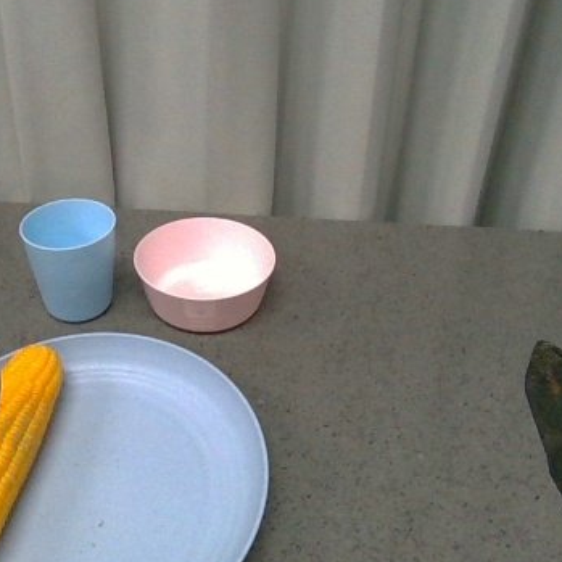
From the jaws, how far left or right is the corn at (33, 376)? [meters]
Left: 0.118 m
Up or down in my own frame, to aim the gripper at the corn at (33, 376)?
Down
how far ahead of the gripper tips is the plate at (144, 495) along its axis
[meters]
0.177 m
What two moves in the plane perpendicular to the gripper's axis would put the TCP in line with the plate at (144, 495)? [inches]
Left: 1.6 in; down: 10.9 in
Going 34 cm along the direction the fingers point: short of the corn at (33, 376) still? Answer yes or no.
No
